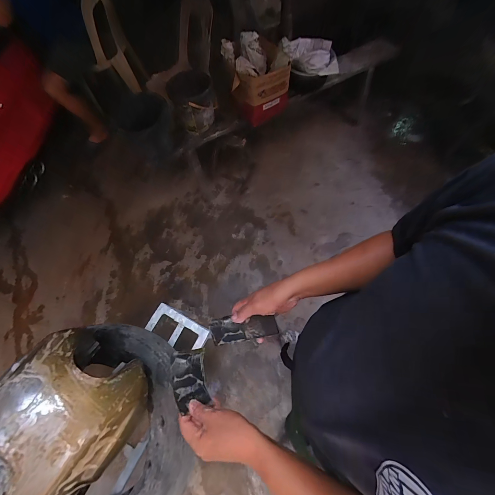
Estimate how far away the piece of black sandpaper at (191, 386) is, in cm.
47.3
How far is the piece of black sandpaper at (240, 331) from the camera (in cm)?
52.0
